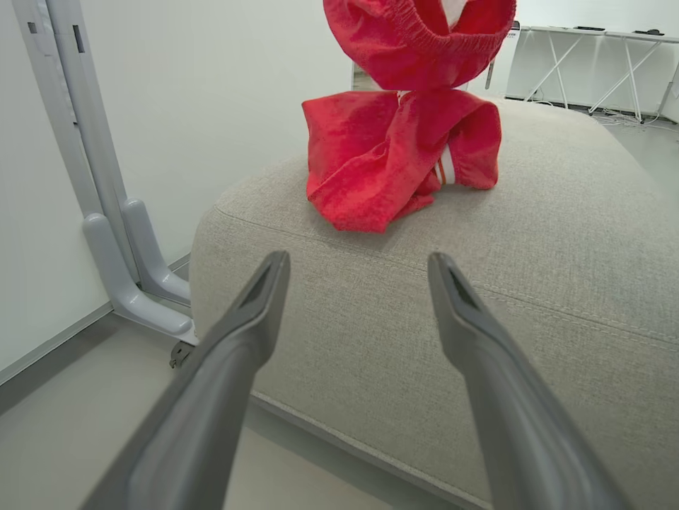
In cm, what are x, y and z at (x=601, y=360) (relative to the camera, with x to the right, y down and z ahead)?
(18.4, 7.4, 23.4)

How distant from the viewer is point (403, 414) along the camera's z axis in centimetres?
31.1

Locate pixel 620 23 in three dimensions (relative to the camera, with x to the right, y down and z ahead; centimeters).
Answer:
(230.6, -189.5, 260.0)

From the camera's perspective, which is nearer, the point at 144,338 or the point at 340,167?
the point at 340,167

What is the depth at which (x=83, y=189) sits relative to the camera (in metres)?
0.522

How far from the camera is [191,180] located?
711mm

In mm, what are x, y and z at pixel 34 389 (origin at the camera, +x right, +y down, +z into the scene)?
(-473, 210, 533)

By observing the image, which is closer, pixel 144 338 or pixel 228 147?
pixel 144 338

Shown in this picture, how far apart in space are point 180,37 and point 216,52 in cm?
9.1

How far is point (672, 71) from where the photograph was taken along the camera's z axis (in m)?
2.612

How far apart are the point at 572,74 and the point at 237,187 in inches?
148.12

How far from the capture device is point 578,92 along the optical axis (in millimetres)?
3028

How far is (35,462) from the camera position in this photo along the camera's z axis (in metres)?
0.443

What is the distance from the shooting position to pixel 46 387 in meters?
0.538

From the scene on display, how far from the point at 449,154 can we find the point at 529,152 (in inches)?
8.17

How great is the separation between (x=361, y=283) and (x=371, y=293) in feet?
0.041

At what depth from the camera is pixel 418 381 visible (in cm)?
28.8

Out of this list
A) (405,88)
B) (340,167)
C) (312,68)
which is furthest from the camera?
(312,68)

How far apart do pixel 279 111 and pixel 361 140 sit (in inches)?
27.57

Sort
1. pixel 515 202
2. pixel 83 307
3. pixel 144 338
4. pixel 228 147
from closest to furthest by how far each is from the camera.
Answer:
pixel 515 202
pixel 83 307
pixel 144 338
pixel 228 147

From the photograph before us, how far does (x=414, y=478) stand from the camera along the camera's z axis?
0.369 m

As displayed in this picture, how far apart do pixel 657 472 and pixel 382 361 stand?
0.696ft
